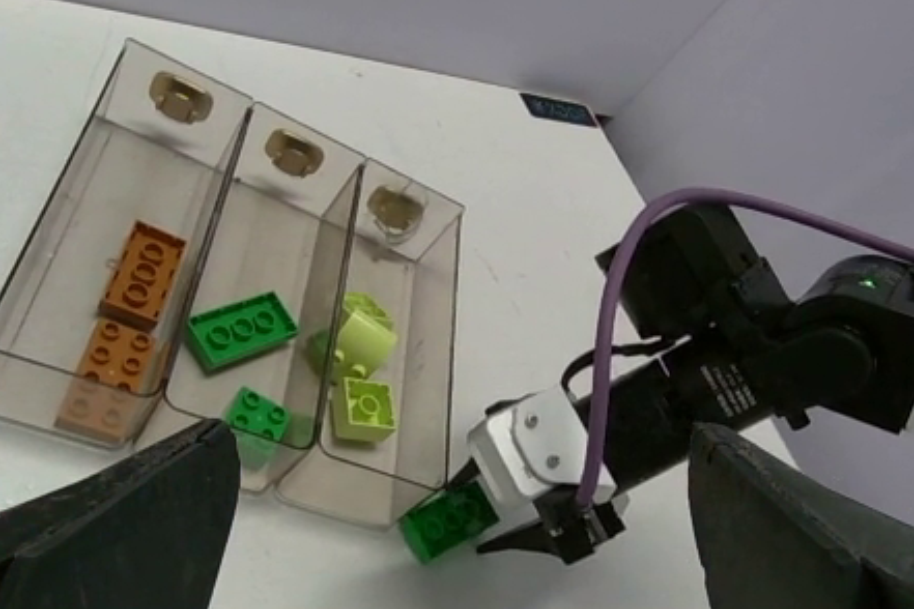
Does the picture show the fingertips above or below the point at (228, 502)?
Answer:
above
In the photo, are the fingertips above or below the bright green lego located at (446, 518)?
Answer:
above
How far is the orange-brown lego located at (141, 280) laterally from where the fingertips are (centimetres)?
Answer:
left: 19.2 centimetres
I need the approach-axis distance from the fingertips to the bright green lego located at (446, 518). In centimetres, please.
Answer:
14.5 centimetres
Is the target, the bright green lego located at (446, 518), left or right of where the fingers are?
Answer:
left
